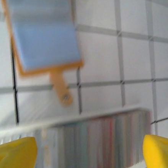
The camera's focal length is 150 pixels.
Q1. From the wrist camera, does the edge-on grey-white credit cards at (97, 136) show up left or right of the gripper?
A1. From what I can see, right.

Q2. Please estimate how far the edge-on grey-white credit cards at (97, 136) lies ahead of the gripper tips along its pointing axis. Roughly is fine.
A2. 9 cm.

